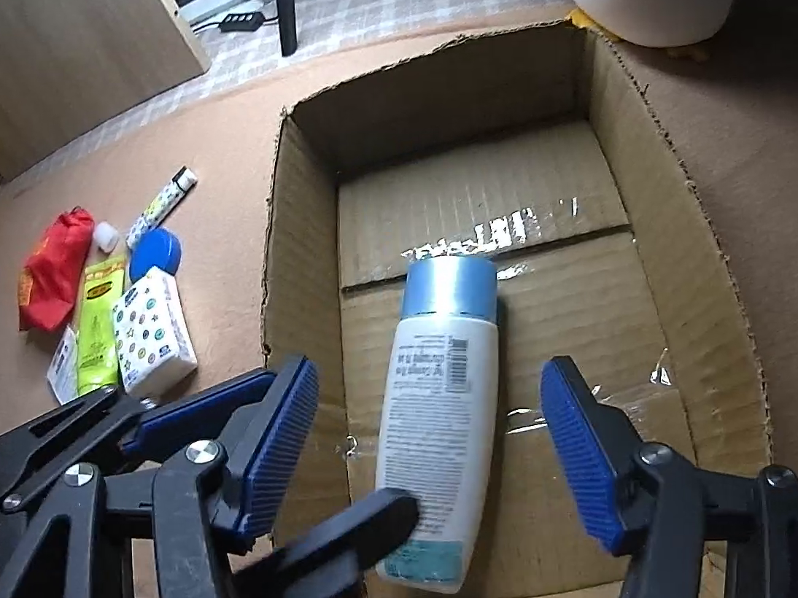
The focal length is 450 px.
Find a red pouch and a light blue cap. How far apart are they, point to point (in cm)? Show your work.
Red pouch: at (55, 268), depth ≈ 29.9 cm
Light blue cap: at (450, 288), depth ≈ 19.0 cm
Difference in the image plane ≈ 34.1 cm
Depth difference = 29.9 - 19.0 = 10.9 cm
Straight-line distance = √(difference in the image plane² + depth difference²) = √(34.1² + 10.9²) = 35.8 cm
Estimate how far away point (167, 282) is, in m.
0.27
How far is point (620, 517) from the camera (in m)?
0.06
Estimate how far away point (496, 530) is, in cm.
16.4
